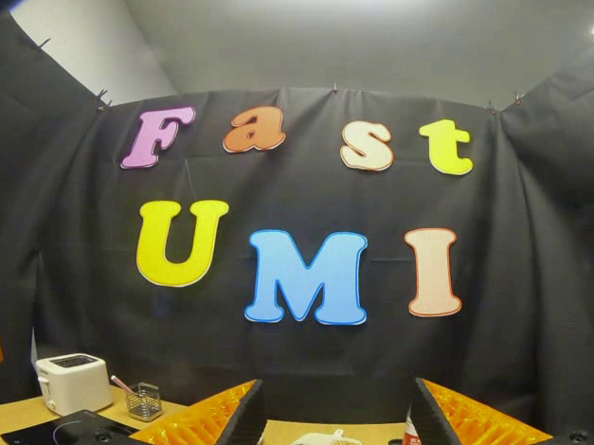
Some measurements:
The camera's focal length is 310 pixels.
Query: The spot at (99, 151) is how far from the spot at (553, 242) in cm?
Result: About 176.0 cm
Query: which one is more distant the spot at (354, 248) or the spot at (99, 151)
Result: The spot at (99, 151)
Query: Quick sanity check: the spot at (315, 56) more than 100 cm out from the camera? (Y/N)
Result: Y
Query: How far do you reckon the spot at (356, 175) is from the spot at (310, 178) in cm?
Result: About 15.7 cm
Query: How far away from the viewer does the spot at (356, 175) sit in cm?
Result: About 100.6 cm
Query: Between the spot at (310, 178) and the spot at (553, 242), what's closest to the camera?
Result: The spot at (553, 242)
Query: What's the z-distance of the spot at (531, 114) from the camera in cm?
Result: About 84.8 cm
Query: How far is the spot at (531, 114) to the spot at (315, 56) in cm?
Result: About 190.8 cm
